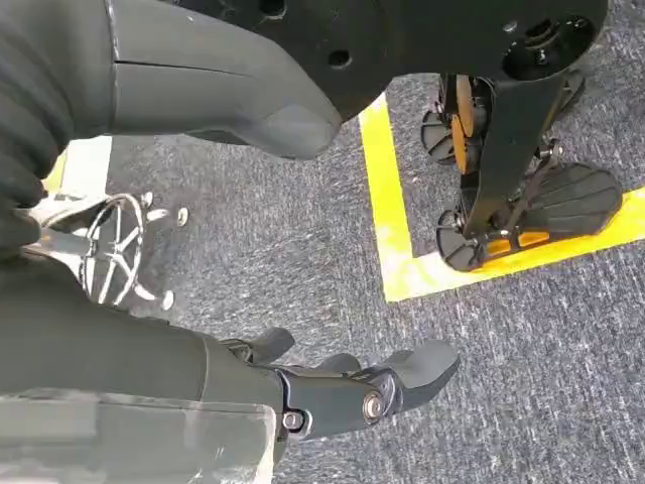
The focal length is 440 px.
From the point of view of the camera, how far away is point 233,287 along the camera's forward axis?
1.044m

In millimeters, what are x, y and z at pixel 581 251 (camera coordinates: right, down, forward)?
(377, 14, 617)

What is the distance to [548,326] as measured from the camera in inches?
24.55

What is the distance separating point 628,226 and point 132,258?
1.225m

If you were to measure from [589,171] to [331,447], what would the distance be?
2.081 feet

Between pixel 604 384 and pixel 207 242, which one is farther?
pixel 207 242

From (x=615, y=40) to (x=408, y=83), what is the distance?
1.166 ft

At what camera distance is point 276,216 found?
1007 millimetres

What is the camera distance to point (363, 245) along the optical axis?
0.852 metres

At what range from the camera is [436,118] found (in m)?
0.807

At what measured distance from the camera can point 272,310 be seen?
0.955 meters

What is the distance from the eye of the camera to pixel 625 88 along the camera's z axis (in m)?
0.626

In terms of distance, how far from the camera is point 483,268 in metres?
0.703

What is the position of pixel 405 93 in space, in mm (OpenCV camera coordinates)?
(167, -299, 871)

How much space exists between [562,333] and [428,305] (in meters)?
0.213

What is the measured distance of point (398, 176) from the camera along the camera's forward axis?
836 millimetres

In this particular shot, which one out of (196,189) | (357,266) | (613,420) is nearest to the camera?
(613,420)

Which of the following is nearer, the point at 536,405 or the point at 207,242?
the point at 536,405

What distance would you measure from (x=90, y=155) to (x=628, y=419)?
5.589 feet

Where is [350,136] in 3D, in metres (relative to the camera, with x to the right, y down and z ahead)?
(0.060, -0.224, 0.930)

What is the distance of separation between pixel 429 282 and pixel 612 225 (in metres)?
0.288

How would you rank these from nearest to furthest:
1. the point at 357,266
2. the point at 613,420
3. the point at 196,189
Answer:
1. the point at 613,420
2. the point at 357,266
3. the point at 196,189

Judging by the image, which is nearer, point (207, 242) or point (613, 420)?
point (613, 420)
